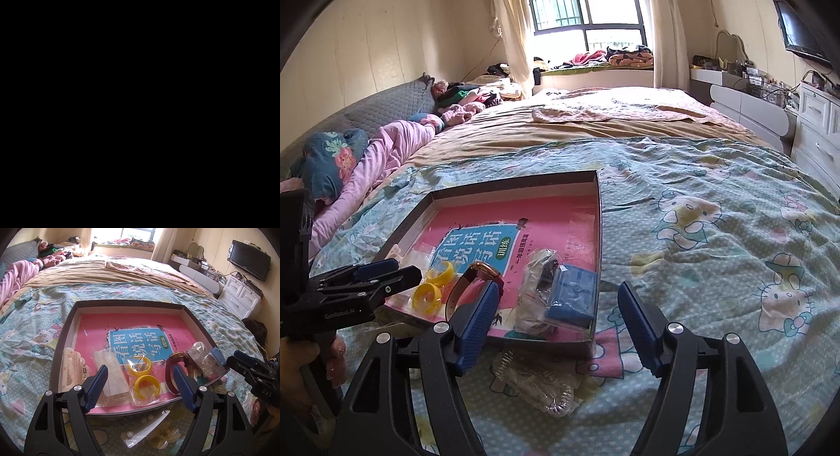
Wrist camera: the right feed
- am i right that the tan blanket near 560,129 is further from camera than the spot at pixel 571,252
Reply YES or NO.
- YES.
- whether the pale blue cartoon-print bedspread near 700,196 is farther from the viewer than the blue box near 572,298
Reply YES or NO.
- YES.
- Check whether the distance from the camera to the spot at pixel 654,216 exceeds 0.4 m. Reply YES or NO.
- NO.
